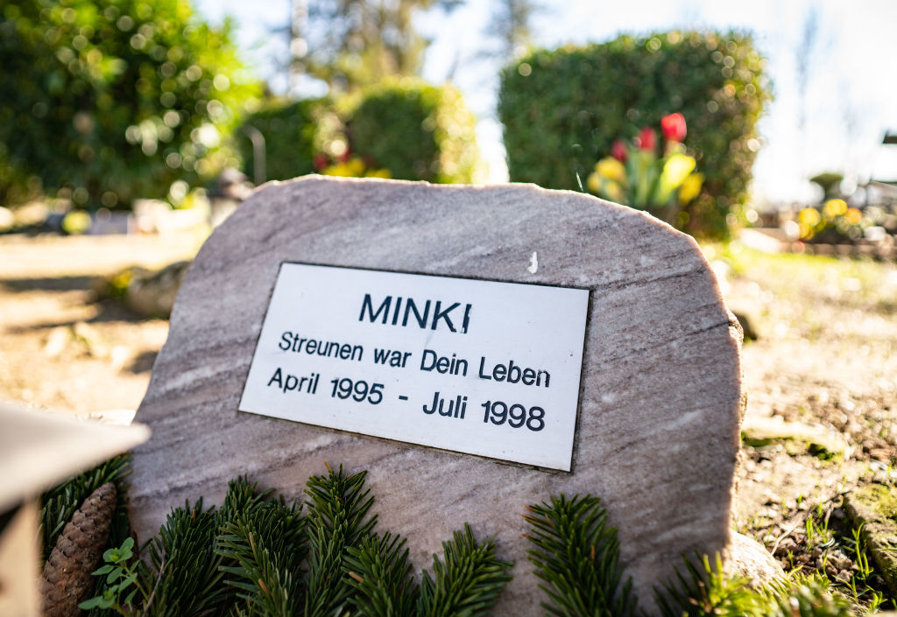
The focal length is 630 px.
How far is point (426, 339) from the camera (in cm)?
26.1
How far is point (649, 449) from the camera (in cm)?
22.0
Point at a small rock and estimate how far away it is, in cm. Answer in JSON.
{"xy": [155, 290], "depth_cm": 66.7}
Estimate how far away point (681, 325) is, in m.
0.23
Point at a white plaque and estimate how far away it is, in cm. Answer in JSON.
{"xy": [425, 361], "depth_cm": 25.7}
